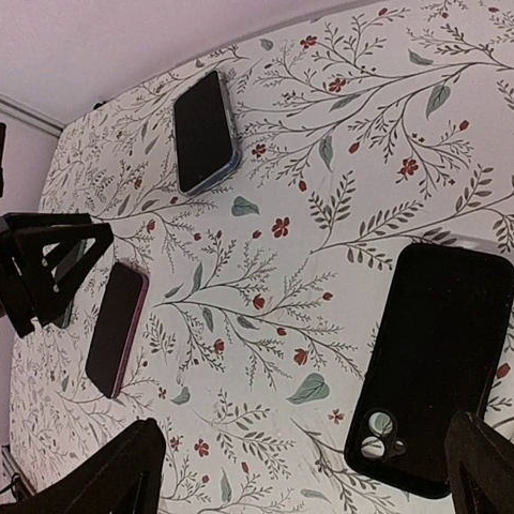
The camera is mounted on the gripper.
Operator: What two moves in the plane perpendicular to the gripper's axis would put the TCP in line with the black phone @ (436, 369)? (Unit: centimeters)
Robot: 8.1cm right / 5.9cm down
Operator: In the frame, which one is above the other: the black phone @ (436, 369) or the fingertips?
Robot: the black phone @ (436, 369)
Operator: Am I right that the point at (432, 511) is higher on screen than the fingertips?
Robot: no
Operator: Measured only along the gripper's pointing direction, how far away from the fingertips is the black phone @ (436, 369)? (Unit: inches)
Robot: around 3.5in
